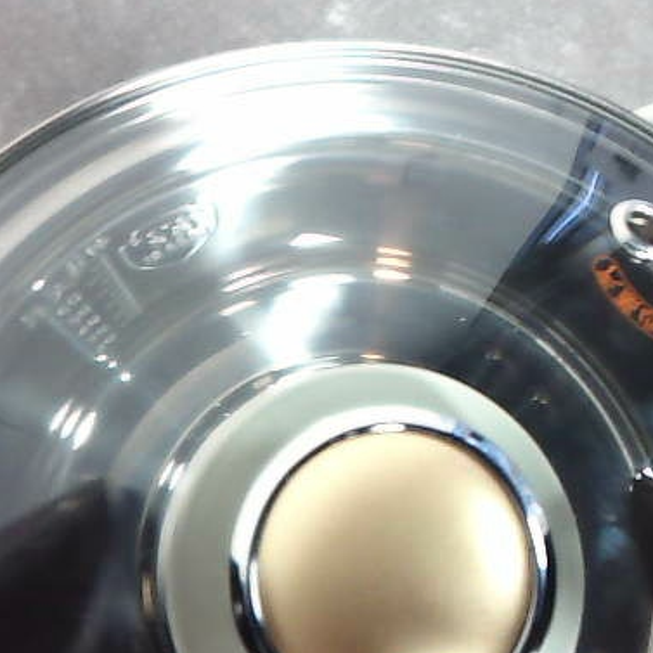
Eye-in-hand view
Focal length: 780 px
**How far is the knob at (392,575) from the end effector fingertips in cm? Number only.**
2.4

